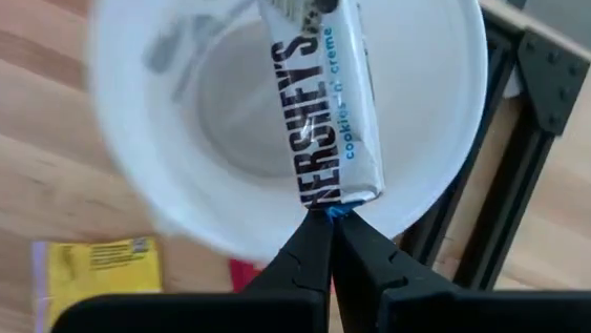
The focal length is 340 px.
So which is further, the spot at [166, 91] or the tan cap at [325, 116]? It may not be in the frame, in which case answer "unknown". unknown
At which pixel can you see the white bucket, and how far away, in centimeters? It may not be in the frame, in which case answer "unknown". [160, 173], 12.5 cm
